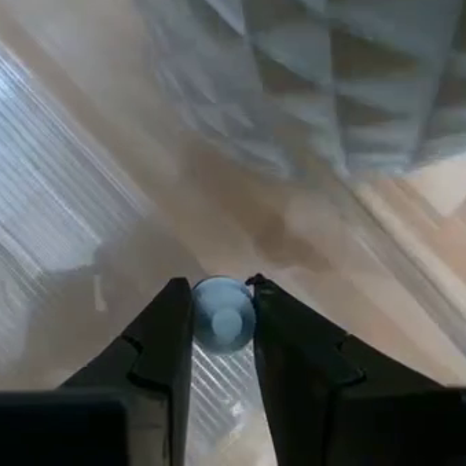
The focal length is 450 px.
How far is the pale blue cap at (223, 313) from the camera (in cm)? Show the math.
Real size ≈ 1.7 cm
Opposite edges: (223, 276), (225, 353)
Apparent size = √((225 - 223)² + (353 - 276)²) = 77 px
Depth = focal length × real size / apparent size = 450 × 1.7 / 77 = 9.9 cm
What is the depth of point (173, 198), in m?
0.165
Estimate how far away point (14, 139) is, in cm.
16.4
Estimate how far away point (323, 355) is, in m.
0.068
